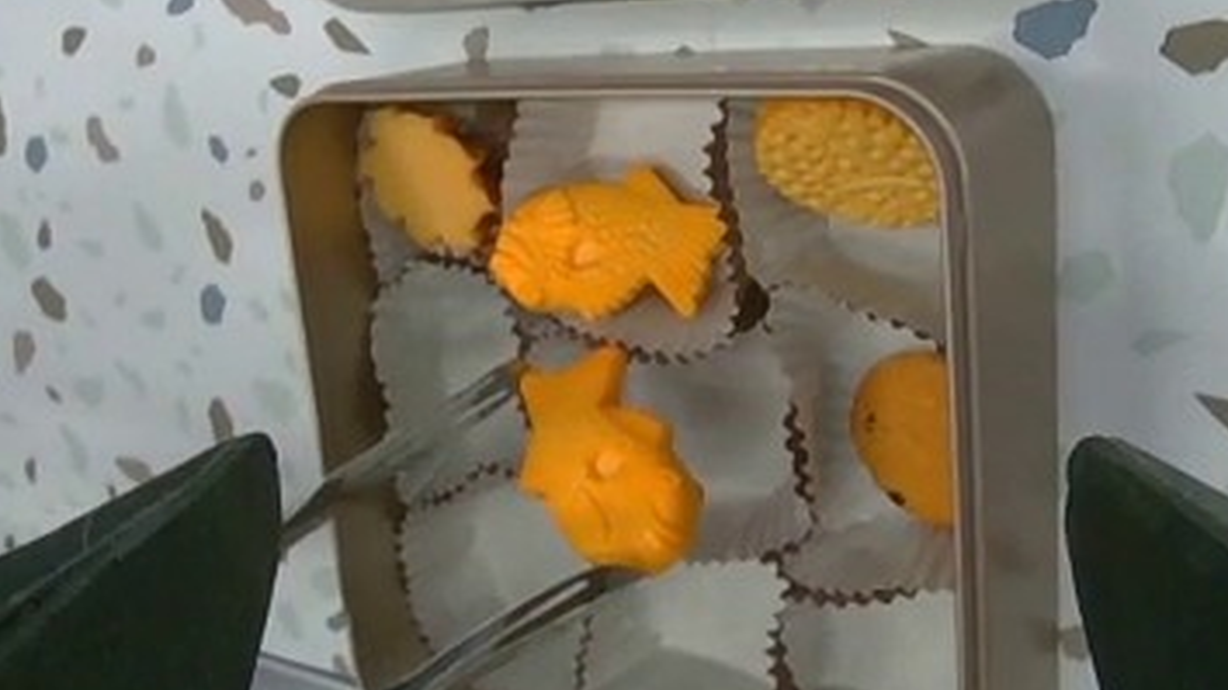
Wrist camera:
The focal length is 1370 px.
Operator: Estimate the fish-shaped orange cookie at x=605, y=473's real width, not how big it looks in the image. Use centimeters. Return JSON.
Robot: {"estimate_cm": 3.4}
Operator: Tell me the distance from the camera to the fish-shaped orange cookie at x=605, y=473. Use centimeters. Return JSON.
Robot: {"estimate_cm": 31.6}
